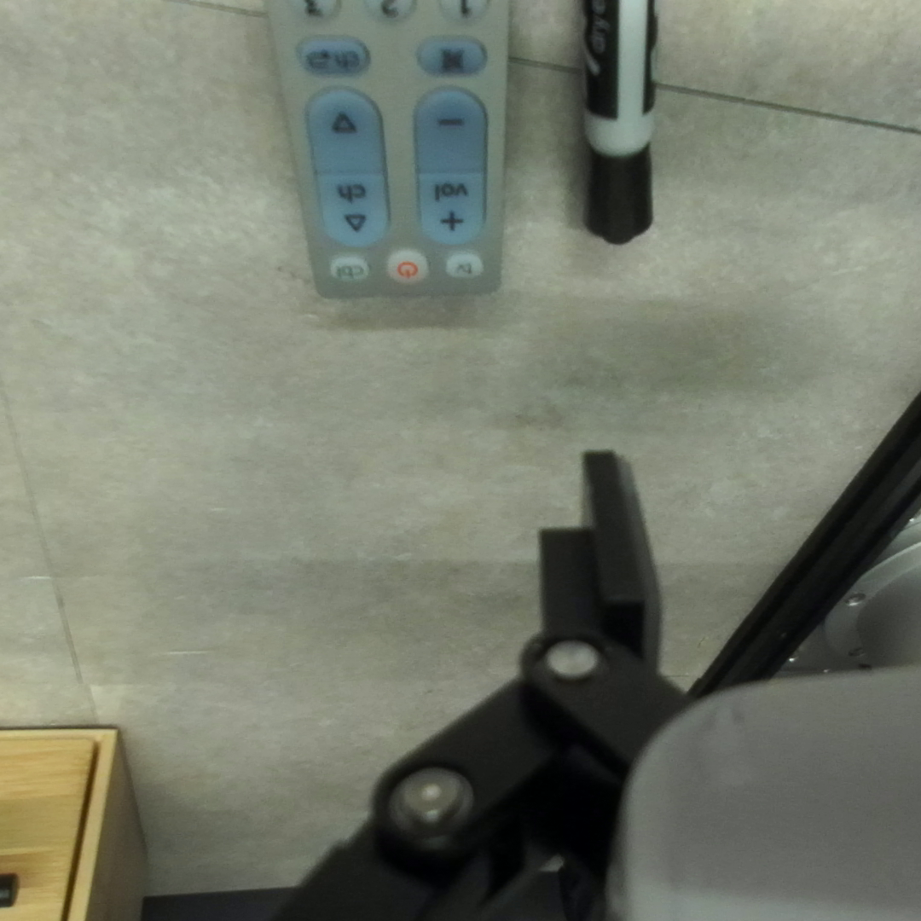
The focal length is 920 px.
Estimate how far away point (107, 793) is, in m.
0.417
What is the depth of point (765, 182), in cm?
24.6
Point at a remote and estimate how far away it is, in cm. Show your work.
Position in the image: (391, 65)
Edge pixels: (292, 148), (503, 148)
Size in pixels = 503 − 292 = 211 px
Real size ≈ 4.6 cm
Distance = focal length × real size ÷ size in pixels = 920 × 4.6 ÷ 211 = 20.1 cm
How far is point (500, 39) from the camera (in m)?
0.183
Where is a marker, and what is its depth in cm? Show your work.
Position in the image: (619, 193)
Edge pixels: (584, 122), (652, 121)
Size in pixels = √((652 − 584)² + (122 − 121)²) = 68 px
Real size ≈ 1.6 cm
Distance = focal length × real size ÷ size in pixels = 920 × 1.6 ÷ 68 = 21.6 cm
